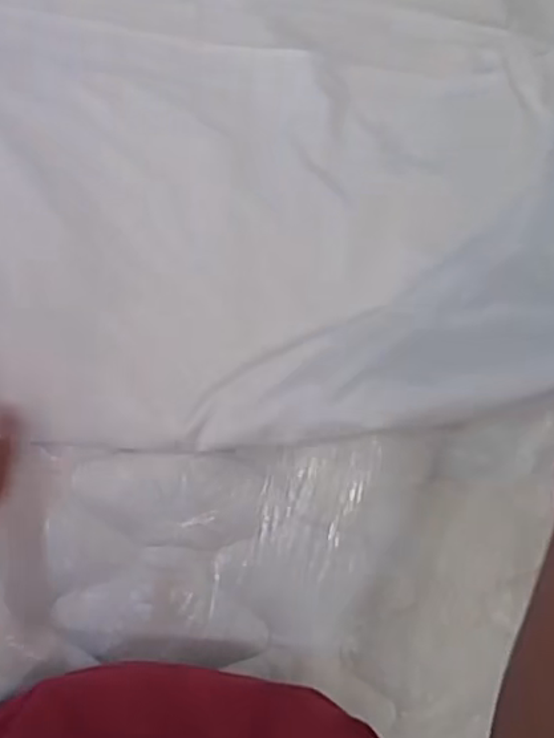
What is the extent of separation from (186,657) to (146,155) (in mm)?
481

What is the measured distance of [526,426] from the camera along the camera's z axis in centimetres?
82.6

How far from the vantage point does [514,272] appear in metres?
0.76

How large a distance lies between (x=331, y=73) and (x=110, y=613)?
1.808 feet

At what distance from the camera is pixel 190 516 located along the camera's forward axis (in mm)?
749

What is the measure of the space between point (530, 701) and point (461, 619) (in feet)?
0.99

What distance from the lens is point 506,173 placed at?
80.9 centimetres

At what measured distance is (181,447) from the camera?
75.4cm

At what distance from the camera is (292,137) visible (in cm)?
77.7

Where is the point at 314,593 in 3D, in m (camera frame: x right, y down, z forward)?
(0.037, 0.224, 0.766)

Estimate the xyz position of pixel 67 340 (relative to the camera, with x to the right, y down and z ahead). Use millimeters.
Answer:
(-200, -27, 742)

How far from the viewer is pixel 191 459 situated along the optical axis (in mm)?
754

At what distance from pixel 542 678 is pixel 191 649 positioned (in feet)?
1.15

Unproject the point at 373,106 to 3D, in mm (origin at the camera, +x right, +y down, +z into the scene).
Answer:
(88, -242, 788)

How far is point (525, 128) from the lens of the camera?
82.8 centimetres

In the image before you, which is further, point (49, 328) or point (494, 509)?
point (494, 509)

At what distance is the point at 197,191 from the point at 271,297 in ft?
0.40

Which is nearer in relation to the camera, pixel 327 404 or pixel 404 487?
pixel 327 404

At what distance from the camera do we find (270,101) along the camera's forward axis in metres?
0.78

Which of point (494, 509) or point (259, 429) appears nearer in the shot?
point (259, 429)

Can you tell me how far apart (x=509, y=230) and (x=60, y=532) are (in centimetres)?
51.2
